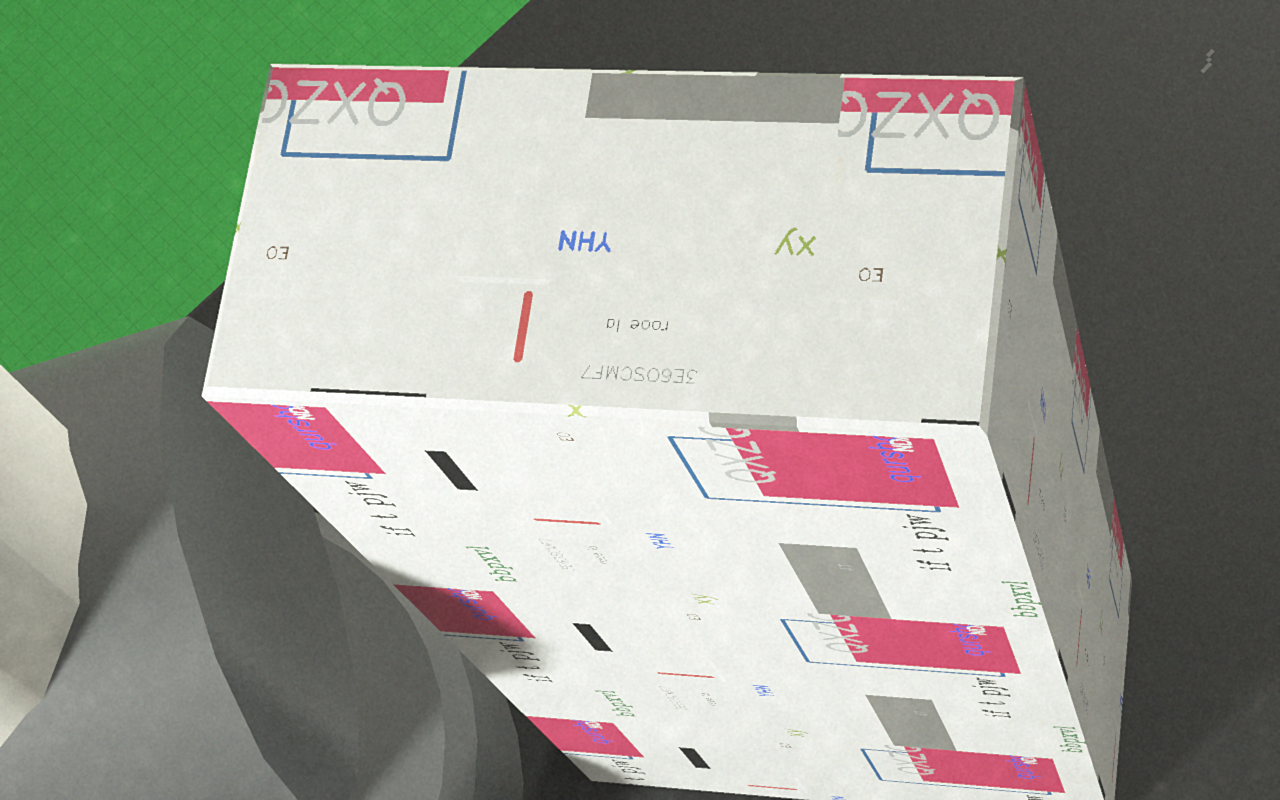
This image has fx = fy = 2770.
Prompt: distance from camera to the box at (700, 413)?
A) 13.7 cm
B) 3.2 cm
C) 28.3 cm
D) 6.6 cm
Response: C

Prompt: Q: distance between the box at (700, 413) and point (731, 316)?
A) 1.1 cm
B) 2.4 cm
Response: A

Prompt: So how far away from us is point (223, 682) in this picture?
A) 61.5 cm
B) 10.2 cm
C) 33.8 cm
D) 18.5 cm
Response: C

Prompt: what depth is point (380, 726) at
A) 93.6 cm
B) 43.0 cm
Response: B

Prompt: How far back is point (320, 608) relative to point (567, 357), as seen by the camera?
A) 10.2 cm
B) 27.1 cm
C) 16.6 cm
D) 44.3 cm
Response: A

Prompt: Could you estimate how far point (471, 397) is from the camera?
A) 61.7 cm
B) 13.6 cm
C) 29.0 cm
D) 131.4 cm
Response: C

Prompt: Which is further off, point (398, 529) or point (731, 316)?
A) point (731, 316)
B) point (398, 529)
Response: B

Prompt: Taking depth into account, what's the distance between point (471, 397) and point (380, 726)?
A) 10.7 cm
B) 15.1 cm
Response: B

